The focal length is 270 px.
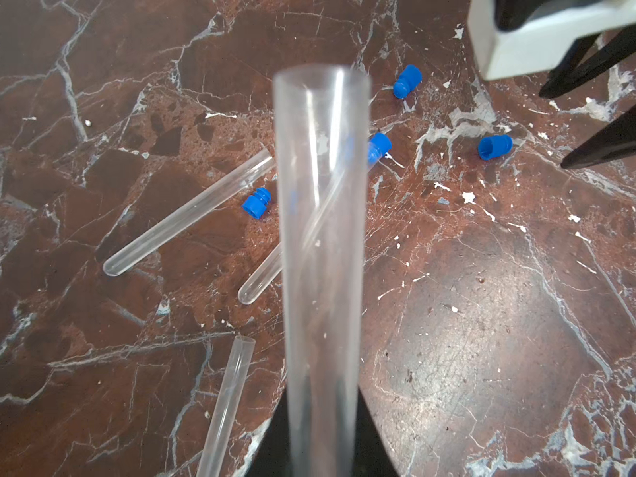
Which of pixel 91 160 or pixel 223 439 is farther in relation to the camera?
pixel 91 160

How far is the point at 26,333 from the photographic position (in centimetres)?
20.7

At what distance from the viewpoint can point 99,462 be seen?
191mm

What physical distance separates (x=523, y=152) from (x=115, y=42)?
1.211 ft

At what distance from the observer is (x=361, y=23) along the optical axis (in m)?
0.240

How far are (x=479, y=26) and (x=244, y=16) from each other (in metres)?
0.230

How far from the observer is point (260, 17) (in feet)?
0.804

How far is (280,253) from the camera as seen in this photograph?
20.3 cm

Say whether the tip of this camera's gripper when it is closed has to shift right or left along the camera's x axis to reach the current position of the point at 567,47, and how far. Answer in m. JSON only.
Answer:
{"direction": "right", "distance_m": 0.082}

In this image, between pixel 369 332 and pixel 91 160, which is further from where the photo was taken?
pixel 91 160

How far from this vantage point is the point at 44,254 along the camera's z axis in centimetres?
21.7

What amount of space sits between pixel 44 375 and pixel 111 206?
4.95 inches

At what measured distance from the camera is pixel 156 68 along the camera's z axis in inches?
9.47

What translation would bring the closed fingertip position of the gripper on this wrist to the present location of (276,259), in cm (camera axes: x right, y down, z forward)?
(-3.3, -3.5, 10.8)

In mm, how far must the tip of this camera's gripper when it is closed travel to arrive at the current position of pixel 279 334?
109

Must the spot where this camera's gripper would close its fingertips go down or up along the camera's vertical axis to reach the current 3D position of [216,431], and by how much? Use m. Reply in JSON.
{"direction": "down", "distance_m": 0.077}

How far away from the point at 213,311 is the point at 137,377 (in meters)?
0.069

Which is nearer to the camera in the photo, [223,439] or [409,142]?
[223,439]

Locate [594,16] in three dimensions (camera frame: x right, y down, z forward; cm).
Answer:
(8.3, -6.2, 7.8)

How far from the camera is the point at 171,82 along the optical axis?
238 millimetres

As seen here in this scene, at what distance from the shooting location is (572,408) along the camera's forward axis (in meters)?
0.184

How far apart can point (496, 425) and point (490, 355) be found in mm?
43

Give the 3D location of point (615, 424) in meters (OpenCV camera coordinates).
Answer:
(0.205, 0.120, 0.181)

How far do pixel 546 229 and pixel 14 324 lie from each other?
41.4 centimetres

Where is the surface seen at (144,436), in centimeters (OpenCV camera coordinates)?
(-12.3, 13.1, 19.2)
